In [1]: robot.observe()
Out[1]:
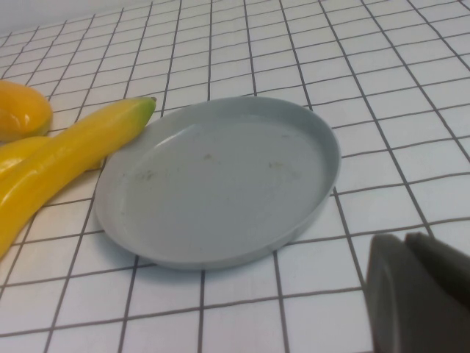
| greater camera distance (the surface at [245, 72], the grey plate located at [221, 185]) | The surface at [245, 72]. |
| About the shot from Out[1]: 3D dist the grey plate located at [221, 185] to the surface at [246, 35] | 27 centimetres. |
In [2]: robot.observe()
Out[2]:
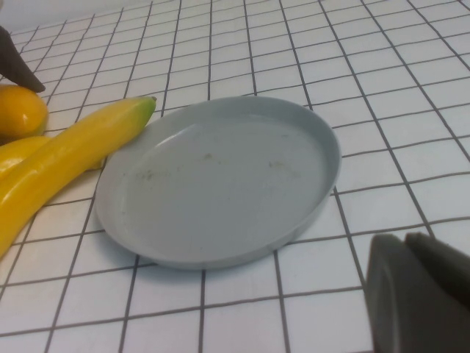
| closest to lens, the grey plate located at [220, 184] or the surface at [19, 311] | The surface at [19, 311]. |
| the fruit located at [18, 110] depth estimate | 42 centimetres. |
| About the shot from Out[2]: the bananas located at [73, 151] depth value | 35 centimetres. |
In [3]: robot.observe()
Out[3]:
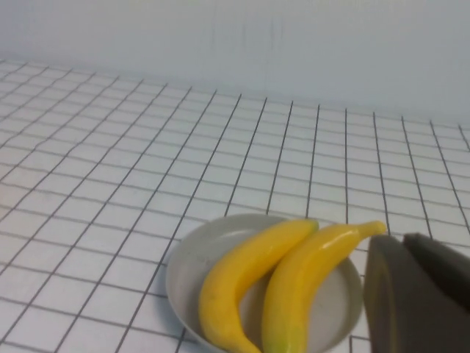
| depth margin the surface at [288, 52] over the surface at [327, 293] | 33 centimetres. |
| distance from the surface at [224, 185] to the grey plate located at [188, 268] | 16 centimetres. |
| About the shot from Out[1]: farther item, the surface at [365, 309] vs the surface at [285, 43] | The surface at [285, 43]. |
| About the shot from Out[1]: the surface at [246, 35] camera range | 54 centimetres. |
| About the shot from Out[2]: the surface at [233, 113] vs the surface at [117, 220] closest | The surface at [117, 220]. |
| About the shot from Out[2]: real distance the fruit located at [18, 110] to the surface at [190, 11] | 31 centimetres. |
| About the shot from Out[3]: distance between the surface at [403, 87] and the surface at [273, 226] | 44 centimetres. |
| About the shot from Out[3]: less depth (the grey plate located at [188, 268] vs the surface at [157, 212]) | The grey plate located at [188, 268]. |
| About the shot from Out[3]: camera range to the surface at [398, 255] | 10 centimetres. |
